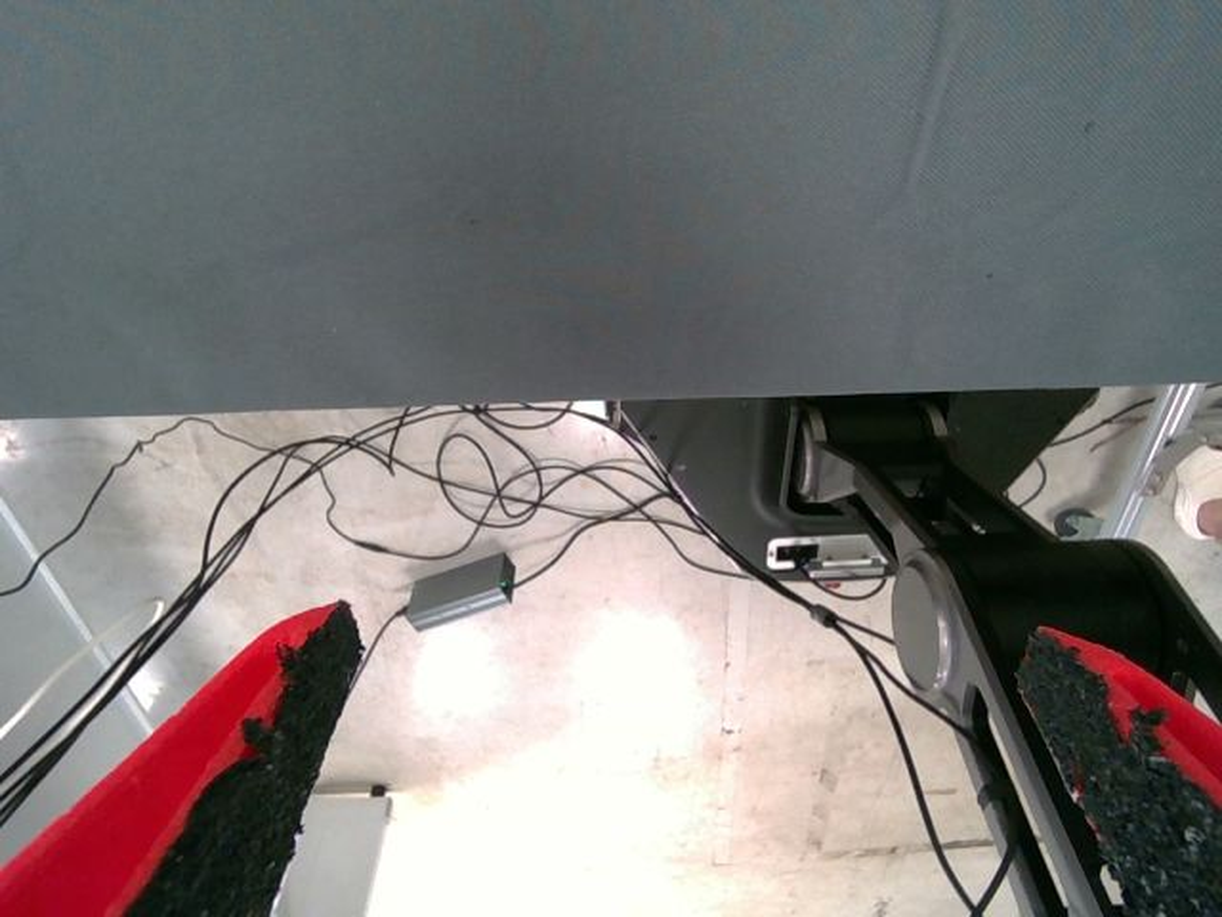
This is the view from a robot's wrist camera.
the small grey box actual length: 0.7 ft
